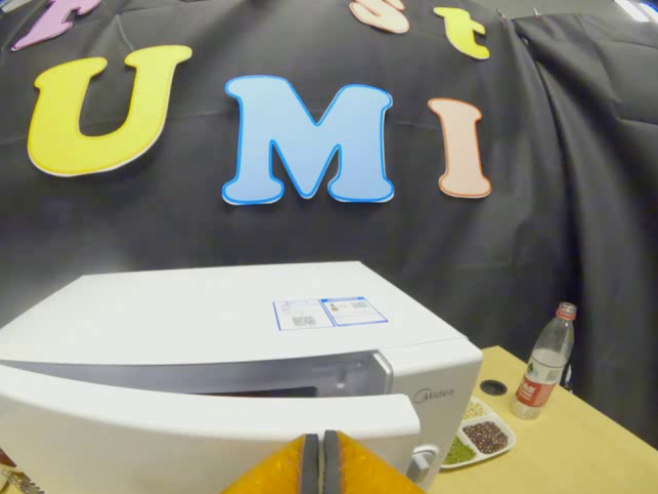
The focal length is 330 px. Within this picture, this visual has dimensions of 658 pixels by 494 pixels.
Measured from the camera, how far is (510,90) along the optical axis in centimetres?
84.4

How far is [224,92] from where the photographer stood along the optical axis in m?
0.588

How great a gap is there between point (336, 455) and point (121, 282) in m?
0.392

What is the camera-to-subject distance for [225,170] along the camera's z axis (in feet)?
1.997

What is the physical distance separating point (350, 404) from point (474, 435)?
40.8cm

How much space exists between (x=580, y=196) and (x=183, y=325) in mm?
1031

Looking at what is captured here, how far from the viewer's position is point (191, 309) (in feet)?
0.945

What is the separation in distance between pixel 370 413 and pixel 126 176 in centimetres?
61.7

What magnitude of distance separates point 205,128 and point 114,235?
29.4 cm

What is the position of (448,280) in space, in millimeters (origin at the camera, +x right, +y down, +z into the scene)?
(301, 88, 779)

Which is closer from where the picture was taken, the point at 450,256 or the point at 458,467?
the point at 458,467

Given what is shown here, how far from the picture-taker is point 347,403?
0.149 meters

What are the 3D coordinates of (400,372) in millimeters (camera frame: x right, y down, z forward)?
(48, 93, 198)

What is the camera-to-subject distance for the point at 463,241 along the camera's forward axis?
787 mm

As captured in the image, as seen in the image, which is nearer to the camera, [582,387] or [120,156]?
[120,156]

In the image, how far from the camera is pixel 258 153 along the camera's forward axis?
0.626 metres

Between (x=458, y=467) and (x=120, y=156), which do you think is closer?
(x=458, y=467)

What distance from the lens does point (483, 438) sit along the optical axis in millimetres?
387

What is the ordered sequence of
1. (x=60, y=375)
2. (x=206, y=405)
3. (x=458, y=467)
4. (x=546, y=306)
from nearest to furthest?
(x=206, y=405) → (x=60, y=375) → (x=458, y=467) → (x=546, y=306)

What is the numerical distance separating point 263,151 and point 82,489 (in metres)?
0.656

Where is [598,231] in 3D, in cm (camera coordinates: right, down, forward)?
(75.9, -8.9, 69.5)

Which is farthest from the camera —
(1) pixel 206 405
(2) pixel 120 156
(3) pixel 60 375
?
(2) pixel 120 156

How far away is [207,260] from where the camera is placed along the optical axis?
0.612 metres
